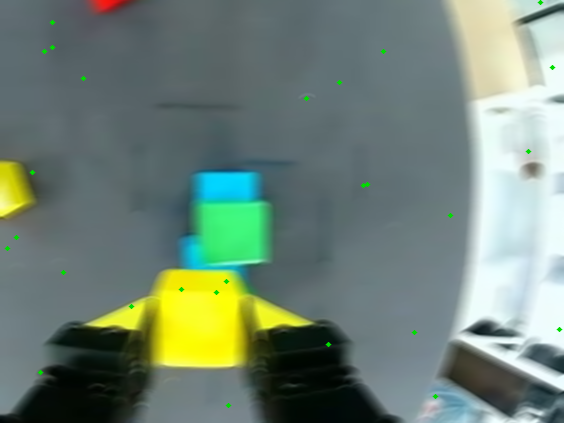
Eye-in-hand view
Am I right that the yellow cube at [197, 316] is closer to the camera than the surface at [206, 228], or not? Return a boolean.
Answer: True
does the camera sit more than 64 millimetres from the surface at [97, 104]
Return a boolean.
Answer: True
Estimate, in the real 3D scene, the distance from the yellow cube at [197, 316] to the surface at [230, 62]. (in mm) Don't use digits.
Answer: One hundred sixty-three millimetres
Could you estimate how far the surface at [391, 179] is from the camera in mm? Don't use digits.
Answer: Two hundred thirty-eight millimetres
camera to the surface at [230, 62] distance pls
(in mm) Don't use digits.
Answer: One hundred eighty-four millimetres
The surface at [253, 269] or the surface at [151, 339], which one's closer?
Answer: The surface at [151, 339]
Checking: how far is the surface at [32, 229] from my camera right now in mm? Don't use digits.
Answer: One hundred forty-five millimetres
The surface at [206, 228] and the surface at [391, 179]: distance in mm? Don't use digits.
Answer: One hundred sixty-eight millimetres
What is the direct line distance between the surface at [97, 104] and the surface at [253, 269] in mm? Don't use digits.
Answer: One hundred forty-nine millimetres
